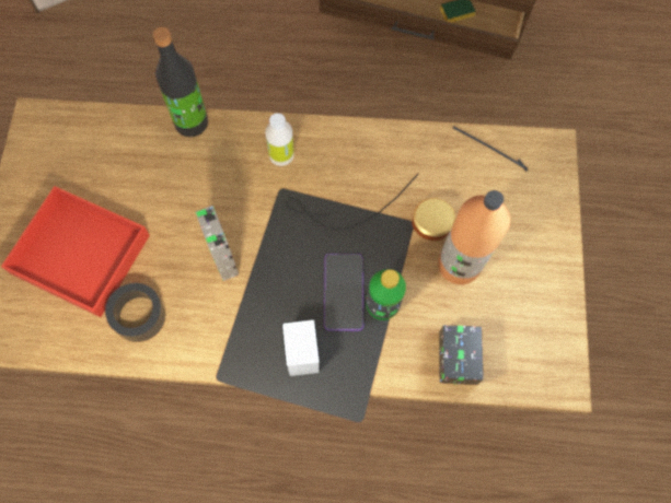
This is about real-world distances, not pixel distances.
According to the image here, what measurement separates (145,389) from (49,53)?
4.516ft

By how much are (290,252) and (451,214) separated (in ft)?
1.101

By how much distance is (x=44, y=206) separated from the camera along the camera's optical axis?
1.412m

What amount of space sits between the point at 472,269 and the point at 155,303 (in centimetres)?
60.9

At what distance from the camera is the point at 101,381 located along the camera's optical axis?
2.197 m

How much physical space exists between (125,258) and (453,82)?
1641 millimetres

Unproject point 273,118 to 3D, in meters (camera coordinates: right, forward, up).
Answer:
(-0.124, 1.382, 0.263)

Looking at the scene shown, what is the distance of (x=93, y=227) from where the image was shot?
144.0cm

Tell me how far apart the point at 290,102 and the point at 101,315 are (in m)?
1.418

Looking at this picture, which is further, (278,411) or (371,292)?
(278,411)

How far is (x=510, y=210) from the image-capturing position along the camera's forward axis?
147.0 centimetres

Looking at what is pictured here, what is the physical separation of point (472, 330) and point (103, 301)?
71.6 centimetres

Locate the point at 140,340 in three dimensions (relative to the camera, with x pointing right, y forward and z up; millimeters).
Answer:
(-381, 1348, -175)

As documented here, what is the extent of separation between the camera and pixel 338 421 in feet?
7.101

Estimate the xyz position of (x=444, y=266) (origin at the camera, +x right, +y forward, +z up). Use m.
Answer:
(0.214, 1.373, -0.029)

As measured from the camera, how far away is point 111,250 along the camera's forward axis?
1.422 meters

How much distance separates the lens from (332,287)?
139.5 centimetres

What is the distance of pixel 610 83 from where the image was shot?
2.621 metres

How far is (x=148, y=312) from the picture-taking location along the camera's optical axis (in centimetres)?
137.9
